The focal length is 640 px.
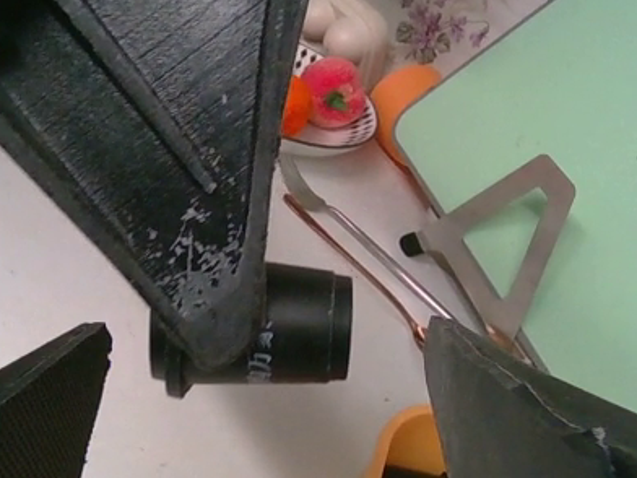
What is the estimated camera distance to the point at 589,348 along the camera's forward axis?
43.4cm

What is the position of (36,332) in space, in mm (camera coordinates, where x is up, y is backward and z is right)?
(-53, -350, -161)

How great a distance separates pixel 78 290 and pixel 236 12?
31.7cm

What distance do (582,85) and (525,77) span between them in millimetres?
50

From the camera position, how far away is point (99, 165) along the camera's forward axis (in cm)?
10.6

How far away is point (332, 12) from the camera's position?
680 mm

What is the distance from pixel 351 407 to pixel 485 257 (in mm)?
169

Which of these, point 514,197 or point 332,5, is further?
point 332,5

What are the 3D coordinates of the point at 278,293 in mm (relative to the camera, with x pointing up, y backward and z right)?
(-11, -132, -8)

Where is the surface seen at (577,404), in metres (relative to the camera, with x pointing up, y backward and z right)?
(-0.024, -0.095, 0.038)

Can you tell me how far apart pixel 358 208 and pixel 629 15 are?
263mm

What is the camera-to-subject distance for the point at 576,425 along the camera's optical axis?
8.6 centimetres

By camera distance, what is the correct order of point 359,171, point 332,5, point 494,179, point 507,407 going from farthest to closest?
point 332,5, point 359,171, point 494,179, point 507,407

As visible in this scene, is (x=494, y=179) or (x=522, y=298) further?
(x=494, y=179)

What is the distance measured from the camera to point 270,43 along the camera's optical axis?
0.348 feet

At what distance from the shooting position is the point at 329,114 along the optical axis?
618mm

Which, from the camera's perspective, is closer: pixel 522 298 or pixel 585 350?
pixel 585 350

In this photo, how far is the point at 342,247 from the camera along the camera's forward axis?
0.526 m

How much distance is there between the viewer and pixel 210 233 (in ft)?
0.369

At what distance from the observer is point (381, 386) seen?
0.436 metres

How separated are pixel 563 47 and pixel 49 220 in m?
0.428

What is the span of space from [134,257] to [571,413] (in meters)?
0.073

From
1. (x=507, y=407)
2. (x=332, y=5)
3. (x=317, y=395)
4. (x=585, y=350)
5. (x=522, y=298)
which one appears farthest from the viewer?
(x=332, y=5)
